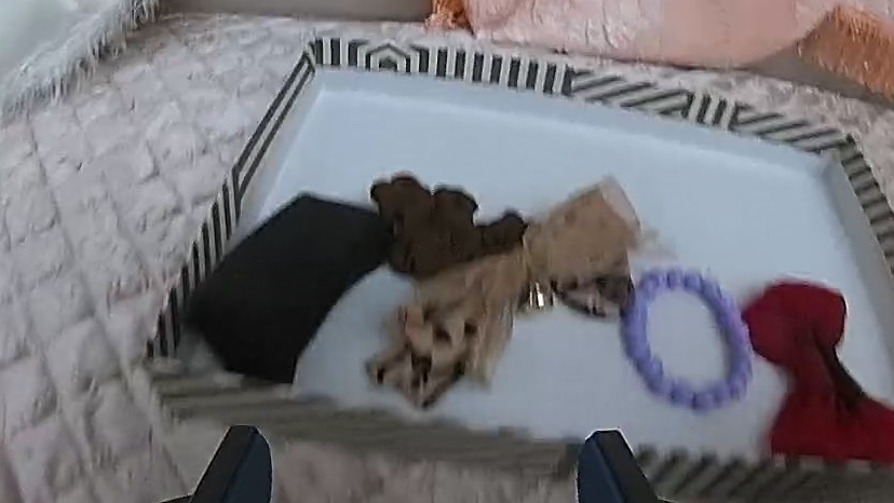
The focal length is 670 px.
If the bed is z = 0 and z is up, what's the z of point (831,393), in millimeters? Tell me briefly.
It's 16 mm up.
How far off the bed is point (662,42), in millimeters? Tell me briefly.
Its height is 21 mm.
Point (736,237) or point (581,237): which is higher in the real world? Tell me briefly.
Point (581,237) is higher.
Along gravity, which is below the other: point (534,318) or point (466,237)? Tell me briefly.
Point (534,318) is lower.
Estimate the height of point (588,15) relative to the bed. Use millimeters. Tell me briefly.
Its height is 27 mm.
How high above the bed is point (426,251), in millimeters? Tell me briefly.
Its height is 20 mm.
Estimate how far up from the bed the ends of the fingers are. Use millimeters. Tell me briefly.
The tips are 94 mm up.
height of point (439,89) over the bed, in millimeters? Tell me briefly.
It's 16 mm up.
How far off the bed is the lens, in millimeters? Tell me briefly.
It's 214 mm up.
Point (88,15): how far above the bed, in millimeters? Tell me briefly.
It's 57 mm up.
